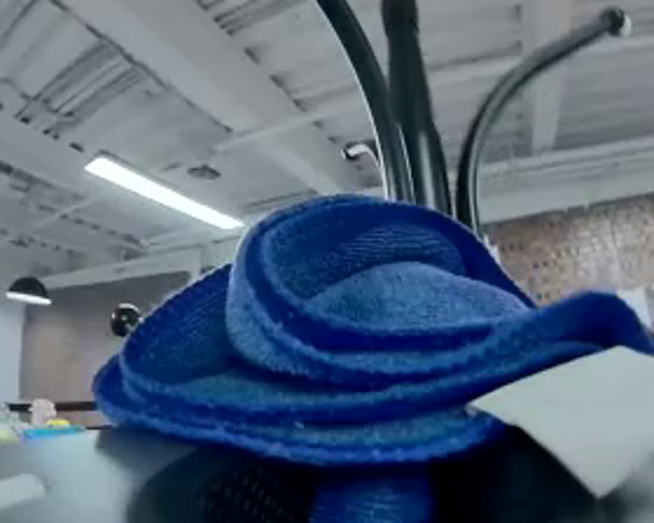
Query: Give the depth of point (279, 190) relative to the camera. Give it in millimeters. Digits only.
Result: 3292
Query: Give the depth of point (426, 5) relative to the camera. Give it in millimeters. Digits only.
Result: 1304
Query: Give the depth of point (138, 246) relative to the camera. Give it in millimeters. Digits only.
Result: 3985
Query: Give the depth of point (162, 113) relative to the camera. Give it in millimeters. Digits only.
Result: 2135
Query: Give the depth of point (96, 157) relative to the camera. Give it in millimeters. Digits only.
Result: 1631
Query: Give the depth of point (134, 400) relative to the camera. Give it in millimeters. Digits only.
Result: 78
